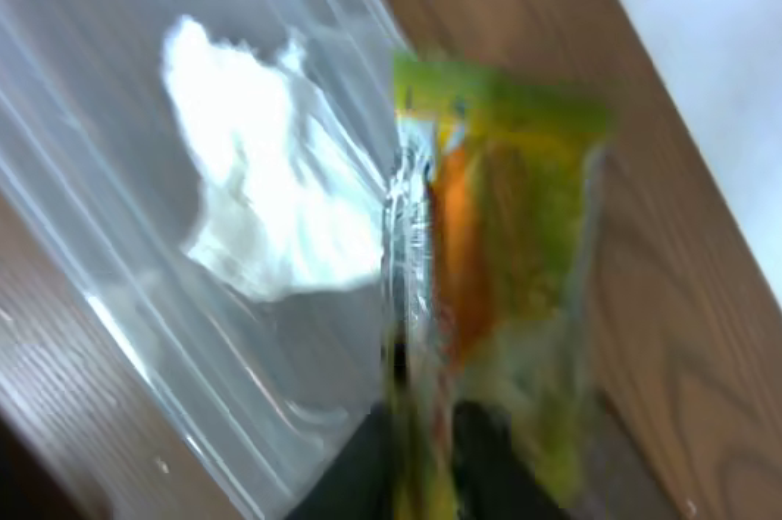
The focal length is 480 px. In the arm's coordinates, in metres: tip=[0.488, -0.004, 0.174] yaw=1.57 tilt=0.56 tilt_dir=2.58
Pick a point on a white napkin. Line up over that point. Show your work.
White napkin: pixel (285, 240)
Going straight down, the gripper lands at: (315, 318)
Error right in the picture ≈ -0.017 m
Error up in the picture ≈ 0.043 m
Picture right, in the arm's axes = (cos(yaw), sin(yaw)) = (cos(1.57), sin(1.57)) = (0.001, 1.000)
Picture up, in the arm's axes = (-sin(yaw), cos(yaw)) = (-1.000, 0.001)
Move = error right · picture right + error up · picture up = -0.017 · (0.001, 1.000) + 0.043 · (-1.000, 0.001) = (-0.043, -0.017) m
Target = tip + move = (0.488, -0.004) + (-0.043, -0.017) = (0.445, -0.021) m
Length of the move = √((-0.043)² + (-0.017)²) = 0.046 m
Lined up to begin with (within 0.02 m)? 0.046 ≥ 0.02, so no
